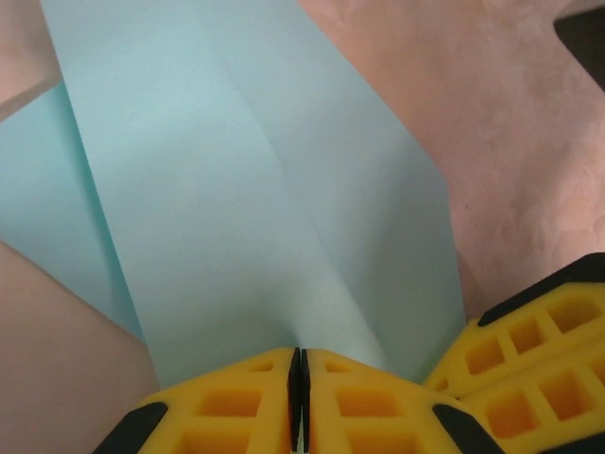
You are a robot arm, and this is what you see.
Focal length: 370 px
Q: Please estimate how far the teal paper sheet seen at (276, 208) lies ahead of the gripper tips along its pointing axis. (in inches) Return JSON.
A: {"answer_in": 0.7}
